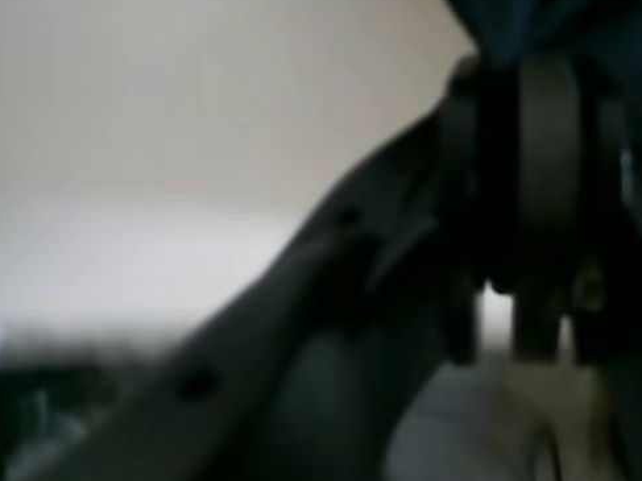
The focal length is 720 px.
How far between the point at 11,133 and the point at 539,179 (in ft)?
0.466

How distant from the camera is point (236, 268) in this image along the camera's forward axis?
18.9cm

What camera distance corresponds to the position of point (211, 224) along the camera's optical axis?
0.188m

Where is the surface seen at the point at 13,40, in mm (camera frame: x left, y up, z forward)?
(68, 47, 185)

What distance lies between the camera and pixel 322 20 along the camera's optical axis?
0.567 feet

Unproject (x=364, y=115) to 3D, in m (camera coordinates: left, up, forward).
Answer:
(-0.011, 0.031, 0.177)

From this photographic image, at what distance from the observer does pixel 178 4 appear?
0.177 metres

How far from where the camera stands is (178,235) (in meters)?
0.190

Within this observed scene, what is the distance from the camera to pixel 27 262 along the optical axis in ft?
0.645

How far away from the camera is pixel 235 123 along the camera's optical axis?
18.2 cm

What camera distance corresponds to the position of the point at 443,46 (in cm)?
16.9

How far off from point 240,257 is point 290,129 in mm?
34

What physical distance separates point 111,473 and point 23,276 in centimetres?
14.7

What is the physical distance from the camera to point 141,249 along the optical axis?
0.630 feet

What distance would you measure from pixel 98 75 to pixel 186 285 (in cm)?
5.4

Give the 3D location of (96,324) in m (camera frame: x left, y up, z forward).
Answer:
(0.051, -0.019, 0.196)
